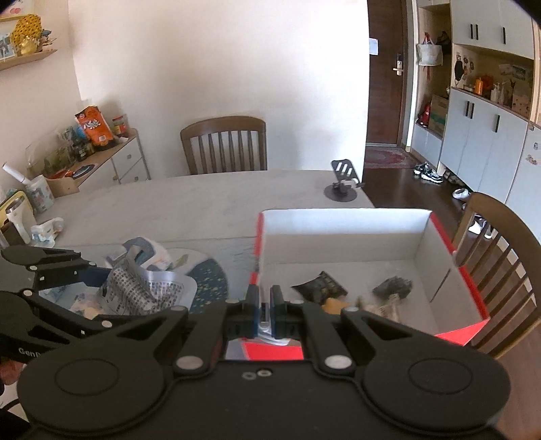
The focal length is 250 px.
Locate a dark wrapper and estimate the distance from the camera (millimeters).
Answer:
[319,286], 347 millimeters

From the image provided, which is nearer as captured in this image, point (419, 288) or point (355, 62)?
point (419, 288)

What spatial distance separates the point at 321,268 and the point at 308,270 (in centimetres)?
2.2

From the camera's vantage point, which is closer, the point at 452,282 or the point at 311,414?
the point at 311,414

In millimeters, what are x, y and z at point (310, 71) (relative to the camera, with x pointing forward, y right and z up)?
(1060, 224, 797)

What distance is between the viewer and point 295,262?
1.403 ft

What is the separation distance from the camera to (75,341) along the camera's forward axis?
0.094 metres

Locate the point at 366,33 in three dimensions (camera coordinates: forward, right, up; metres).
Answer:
(0.892, 0.506, 0.989)

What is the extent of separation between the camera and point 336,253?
41.0 centimetres

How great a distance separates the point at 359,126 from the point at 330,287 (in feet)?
3.872

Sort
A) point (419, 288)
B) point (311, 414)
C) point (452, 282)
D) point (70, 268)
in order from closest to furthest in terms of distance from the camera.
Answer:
point (311, 414) < point (70, 268) < point (452, 282) < point (419, 288)

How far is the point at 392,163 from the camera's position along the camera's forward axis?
2.443 meters

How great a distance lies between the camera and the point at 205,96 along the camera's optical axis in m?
1.146

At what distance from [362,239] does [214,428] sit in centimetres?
39.1

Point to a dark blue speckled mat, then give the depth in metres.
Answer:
(208, 281), 0.417 metres

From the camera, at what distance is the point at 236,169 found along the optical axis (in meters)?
1.377

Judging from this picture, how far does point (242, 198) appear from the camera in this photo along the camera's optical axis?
2.016 feet

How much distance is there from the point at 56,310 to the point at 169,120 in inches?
53.30

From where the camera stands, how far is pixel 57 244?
0.530 m
